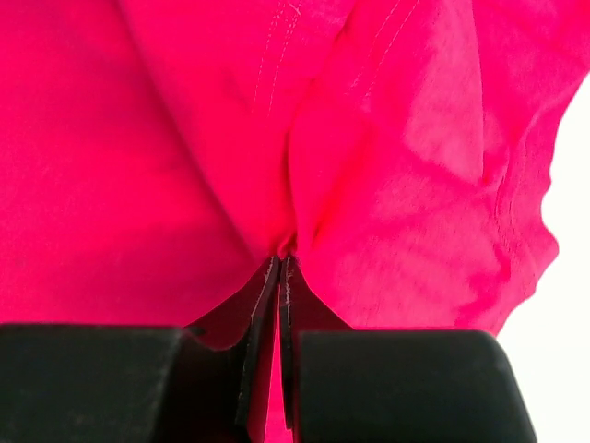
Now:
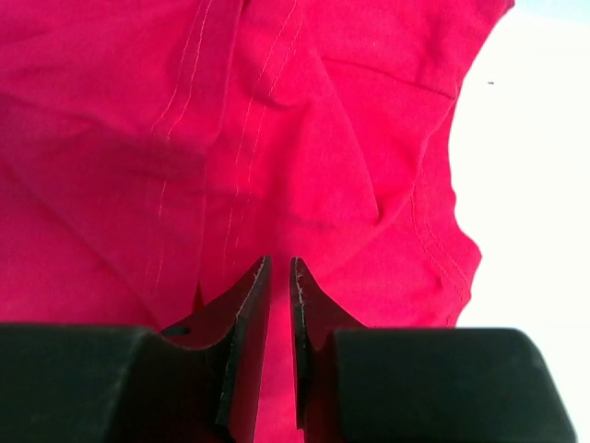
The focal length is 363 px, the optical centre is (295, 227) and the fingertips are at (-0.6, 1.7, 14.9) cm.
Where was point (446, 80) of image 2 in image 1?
[586, 48]
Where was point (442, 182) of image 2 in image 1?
[540, 163]
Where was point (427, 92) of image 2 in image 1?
[560, 57]
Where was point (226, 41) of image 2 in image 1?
out of view
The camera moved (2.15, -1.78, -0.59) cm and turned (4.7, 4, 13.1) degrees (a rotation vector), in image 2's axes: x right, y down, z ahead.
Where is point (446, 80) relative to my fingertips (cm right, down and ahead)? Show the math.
In image 1: (586, 48)
Lens distortion: small
Without the rotation = (586, 48) rotated by (-4.7, -4, -13.1) degrees = (496, 38)
Shift in x = 496 − 446 = 50 px
Pixels from centre = 496 − 295 = 201 px
Depth = (focal length × move right − pixels from centre × move ahead) / shift = (363 × 2.15 − 201 × (-0.59)) / 50 = (780.45 − (-118.59)) / 50 = 899.04 / 50 = 18.0 cm
Right of the camera = (x − centre x) × depth / focal length = (446 − 295) × 18.0 / 363 = 7.5 cm
Down from the camera = (y − centre y) × depth / focal length = (80 − 227) × 18.0 / 363 = -7.3 cm
Offset = (right, down, depth) − fingertips = (7.5, -7.3, 18.0) − (-0.6, 1.7, 14.9) = (8.1, -9.0, 3.1) cm
Between the fingers? no
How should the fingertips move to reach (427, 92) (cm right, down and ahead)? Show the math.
In image 1: (560, 57)
Lens distortion: small
Without the rotation = (560, 57) rotated by (-4.7, -4, -13.1) degrees = (476, 50)
Shift in x = 476 − 427 = 49 px
Pixels from centre = 476 − 295 = 181 px
Depth = (focal length × move right − pixels from centre × move ahead) / shift = (363 × 2.15 − 181 × (-0.59)) / 49 = (780.45 − (-106.79)) / 49 = 887.24 / 49 = 18.1 cm
Right of the camera = (x − centre x) × depth / focal length = (427 − 295) × 18.1 / 363 = 6.6 cm
Down from the camera = (y − centre y) × depth / focal length = (92 − 227) × 18.1 / 363 = -6.7 cm
Offset = (right, down, depth) − fingertips = (6.6, -6.7, 18.1) − (-0.6, 1.7, 14.9) = (7.2, -8.4, 3.2) cm
Between the fingers? no
